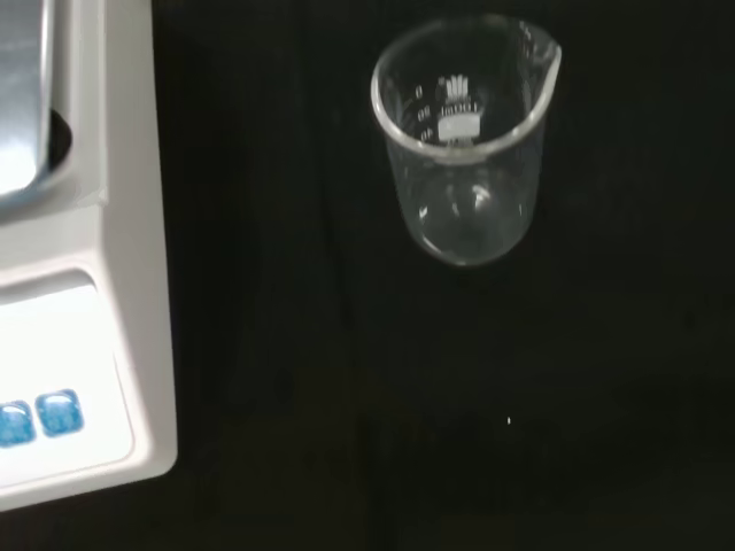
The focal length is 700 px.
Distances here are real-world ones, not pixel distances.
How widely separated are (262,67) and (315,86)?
28 millimetres

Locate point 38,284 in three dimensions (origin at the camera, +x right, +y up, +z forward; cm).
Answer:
(-10.4, -0.2, 22.1)

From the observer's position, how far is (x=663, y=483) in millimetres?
219

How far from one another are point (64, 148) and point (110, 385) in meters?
0.078

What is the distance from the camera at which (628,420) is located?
22.8cm

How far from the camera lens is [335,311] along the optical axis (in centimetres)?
26.0

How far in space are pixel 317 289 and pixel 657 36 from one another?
6.96 inches

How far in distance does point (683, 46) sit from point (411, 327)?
0.539 feet

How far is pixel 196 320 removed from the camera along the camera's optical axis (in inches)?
10.47

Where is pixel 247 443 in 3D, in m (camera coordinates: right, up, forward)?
(-0.042, -0.058, 0.242)

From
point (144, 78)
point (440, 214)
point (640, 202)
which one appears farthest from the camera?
point (144, 78)

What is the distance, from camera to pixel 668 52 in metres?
0.290

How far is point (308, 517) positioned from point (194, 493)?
1.59 inches

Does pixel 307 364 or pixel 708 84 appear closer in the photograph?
pixel 307 364

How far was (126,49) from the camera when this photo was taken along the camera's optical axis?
0.283m

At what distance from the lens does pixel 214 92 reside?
314 millimetres

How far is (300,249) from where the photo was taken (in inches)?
10.75

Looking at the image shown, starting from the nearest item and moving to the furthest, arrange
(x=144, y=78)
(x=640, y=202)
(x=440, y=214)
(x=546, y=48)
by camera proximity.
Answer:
(x=546, y=48)
(x=440, y=214)
(x=640, y=202)
(x=144, y=78)

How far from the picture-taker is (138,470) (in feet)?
0.738

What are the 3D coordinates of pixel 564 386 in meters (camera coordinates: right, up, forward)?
(0.065, -0.037, 0.236)

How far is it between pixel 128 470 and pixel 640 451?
0.162 meters

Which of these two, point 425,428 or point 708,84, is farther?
point 708,84

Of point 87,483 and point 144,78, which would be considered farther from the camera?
point 144,78
